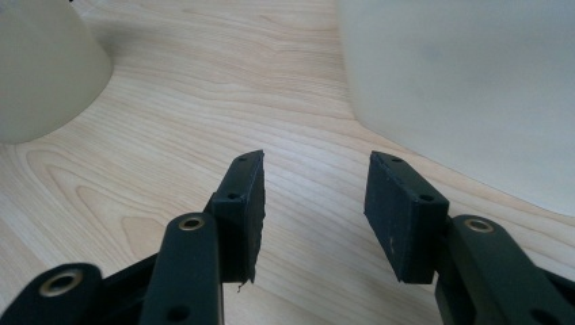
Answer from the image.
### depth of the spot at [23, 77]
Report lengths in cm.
23.7

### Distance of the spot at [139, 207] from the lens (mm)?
193

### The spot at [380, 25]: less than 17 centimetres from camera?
Yes

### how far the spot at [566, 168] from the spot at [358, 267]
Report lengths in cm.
9.1

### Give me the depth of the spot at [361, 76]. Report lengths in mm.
152

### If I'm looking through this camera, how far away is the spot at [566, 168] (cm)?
11.2

